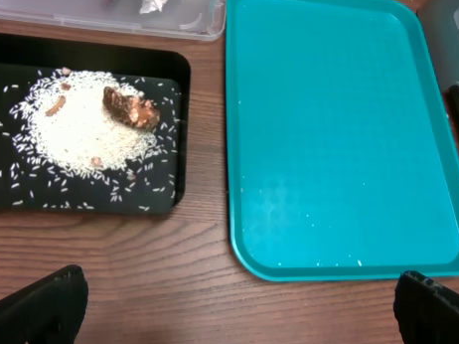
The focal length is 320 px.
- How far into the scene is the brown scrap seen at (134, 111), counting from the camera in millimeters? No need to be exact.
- 352mm
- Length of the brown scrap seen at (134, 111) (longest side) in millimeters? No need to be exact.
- 60mm
